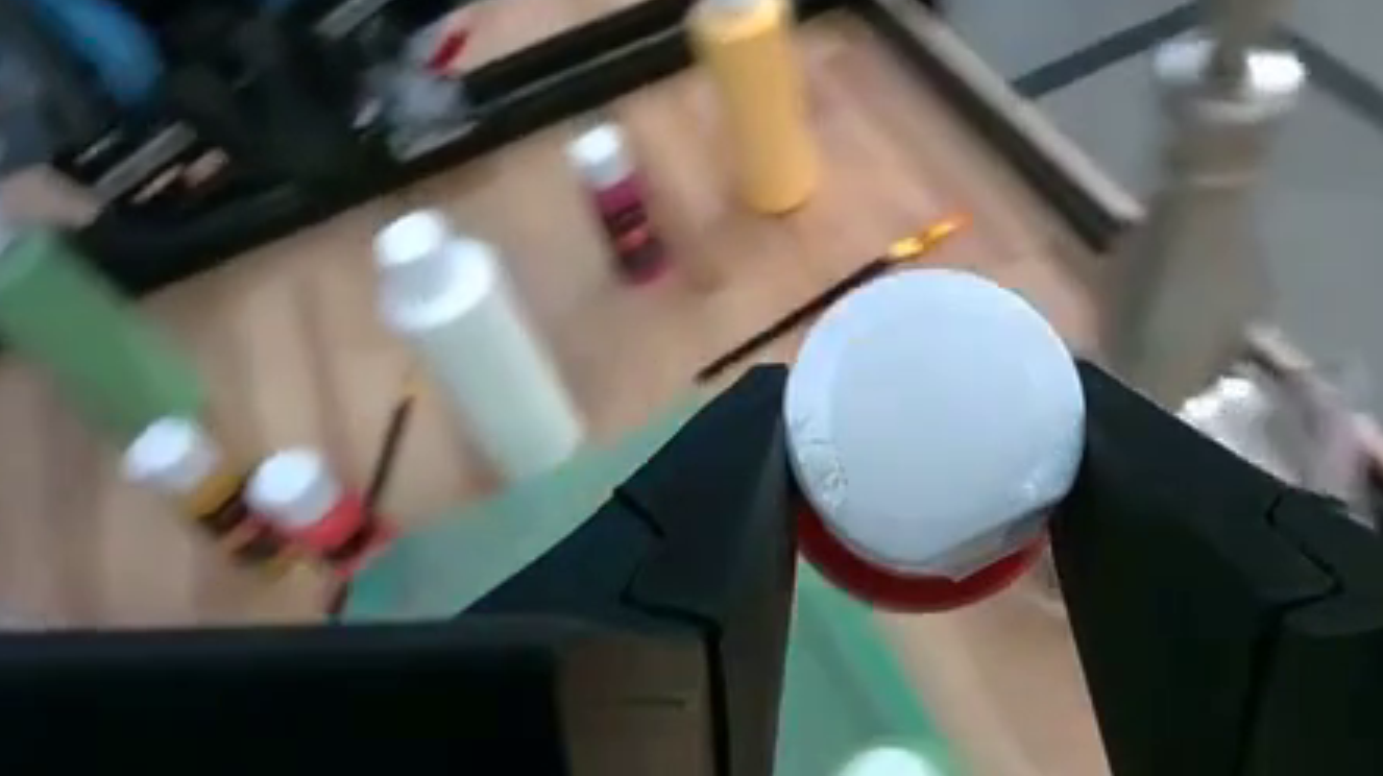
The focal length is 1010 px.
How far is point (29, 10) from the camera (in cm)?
141.2
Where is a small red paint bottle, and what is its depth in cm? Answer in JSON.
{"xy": [602, 158], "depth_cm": 53.4}
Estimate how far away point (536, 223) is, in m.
0.645
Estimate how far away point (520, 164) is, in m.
0.685
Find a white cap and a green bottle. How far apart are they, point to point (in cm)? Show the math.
White cap: at (933, 392), depth ≈ 9.0 cm
Green bottle: at (23, 292), depth ≈ 46.5 cm
Gap across the image ≈ 38.9 cm
Depth gap = 46.5 - 9.0 = 37.5 cm
Straight-line distance = sqrt(gap across the image^2 + depth gap^2) = sqrt(38.9^2 + 37.5^2) = 54.0 cm
